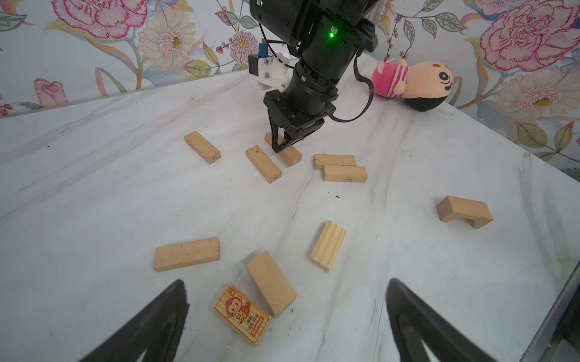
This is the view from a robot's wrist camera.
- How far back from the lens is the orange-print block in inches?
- 8.6 inches
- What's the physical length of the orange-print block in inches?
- 2.3 inches
